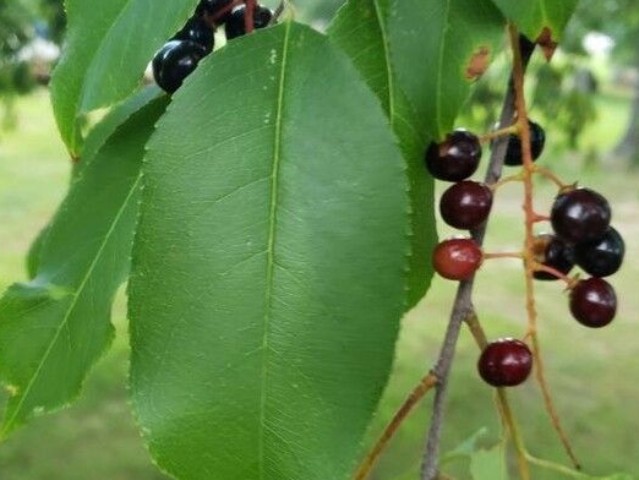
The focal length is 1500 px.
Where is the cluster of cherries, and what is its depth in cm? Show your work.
Location: (547, 249)
Edges: (449, 134), (591, 327)
Apparent size = sqrt((591 - 449)**2 + (327 - 134)**2) = 240 px
Real size ~ 4.0 cm
Distance from the camera = focal length * real size / apparent size = 1500 * 4.0 / 240 = 25.0 cm
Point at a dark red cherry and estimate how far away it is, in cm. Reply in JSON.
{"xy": [580, 216], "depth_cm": 24.9}
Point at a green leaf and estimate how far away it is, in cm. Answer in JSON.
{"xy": [266, 281], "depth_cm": 21.6}
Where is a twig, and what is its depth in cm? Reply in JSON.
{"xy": [438, 412], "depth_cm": 24.8}
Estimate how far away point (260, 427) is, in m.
0.21
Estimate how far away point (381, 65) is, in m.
0.24
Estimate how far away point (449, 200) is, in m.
0.24
